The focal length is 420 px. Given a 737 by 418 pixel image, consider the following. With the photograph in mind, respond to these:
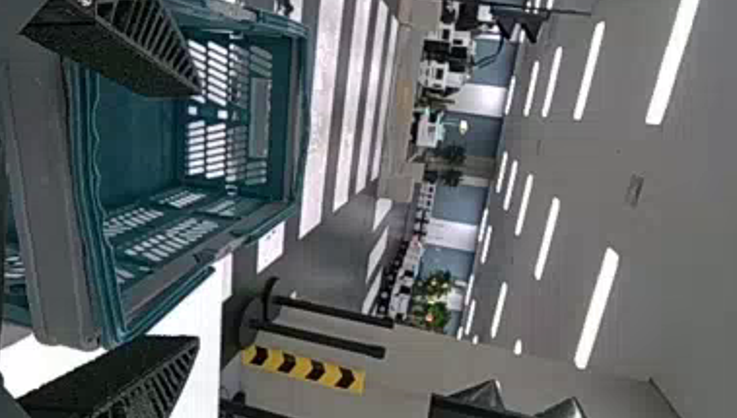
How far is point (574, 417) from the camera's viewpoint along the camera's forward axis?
5.892 feet

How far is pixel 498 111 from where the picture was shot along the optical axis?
40.409 feet

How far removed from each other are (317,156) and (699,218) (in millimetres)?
2704

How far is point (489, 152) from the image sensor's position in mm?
12508

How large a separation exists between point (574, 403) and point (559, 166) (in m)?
5.180

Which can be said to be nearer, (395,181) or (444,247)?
(395,181)

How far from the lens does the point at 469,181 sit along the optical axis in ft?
41.653

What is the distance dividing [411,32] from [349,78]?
132.60 inches

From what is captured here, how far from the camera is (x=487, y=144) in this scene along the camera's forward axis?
40.951 feet

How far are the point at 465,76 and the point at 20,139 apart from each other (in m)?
10.135

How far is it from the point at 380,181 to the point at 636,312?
4.182 m

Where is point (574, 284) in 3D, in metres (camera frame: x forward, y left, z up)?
(4.830, -2.343, -0.866)

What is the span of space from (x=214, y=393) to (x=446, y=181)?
12394mm

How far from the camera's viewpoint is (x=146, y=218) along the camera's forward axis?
404mm

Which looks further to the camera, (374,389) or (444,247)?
(444,247)

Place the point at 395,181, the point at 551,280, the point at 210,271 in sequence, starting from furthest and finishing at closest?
the point at 395,181 → the point at 551,280 → the point at 210,271

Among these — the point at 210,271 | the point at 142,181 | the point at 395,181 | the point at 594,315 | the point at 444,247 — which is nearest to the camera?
the point at 210,271

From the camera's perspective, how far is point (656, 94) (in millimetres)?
3647

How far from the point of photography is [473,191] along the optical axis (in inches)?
500.66

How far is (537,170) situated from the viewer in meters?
7.900

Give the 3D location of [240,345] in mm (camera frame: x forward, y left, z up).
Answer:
(2548, 788, -836)

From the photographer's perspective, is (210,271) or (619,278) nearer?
(210,271)

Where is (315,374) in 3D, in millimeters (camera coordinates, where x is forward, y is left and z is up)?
(2557, 323, -1015)
